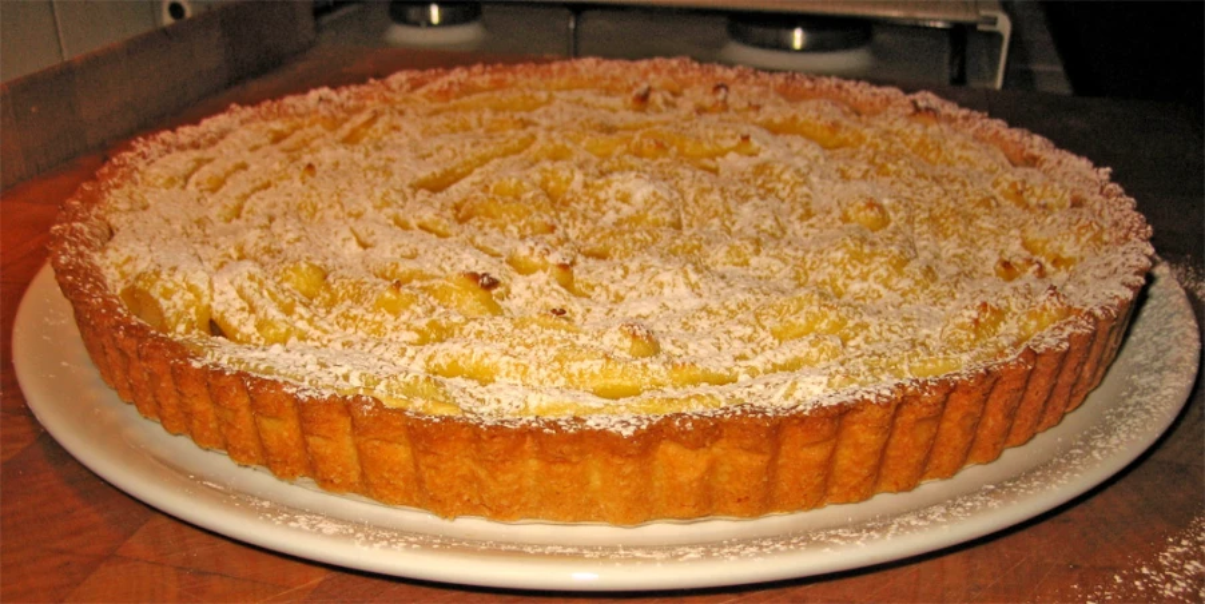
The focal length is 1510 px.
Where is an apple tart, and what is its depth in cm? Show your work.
Location: (605, 291)
Endpoints: (60, 283), (1142, 283)
Size in pixels = 1142 - 60 = 1082 px
True size ≈ 27.5 cm
Depth = focal length × true size / size in pixels = 1510 × 27.5 / 1082 = 38.4 cm
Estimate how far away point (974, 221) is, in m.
0.42
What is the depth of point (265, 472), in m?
0.35
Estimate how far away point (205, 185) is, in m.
0.43
